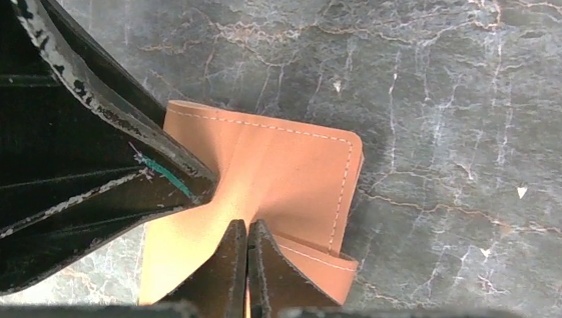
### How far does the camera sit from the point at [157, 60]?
18.0 centimeters

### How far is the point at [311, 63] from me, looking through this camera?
16.4 centimeters

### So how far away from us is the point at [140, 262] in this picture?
19.0 centimeters

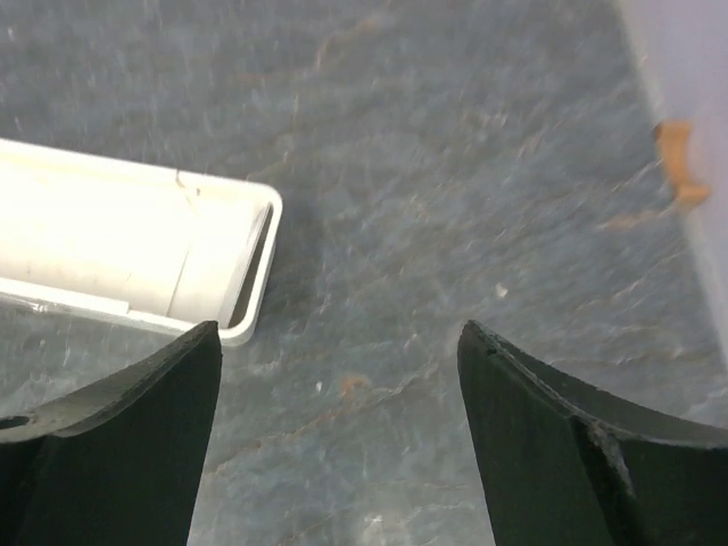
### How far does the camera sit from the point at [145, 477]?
8.9 centimeters

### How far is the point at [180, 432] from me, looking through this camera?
10.9 centimeters

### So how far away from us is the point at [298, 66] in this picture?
41.3 centimeters

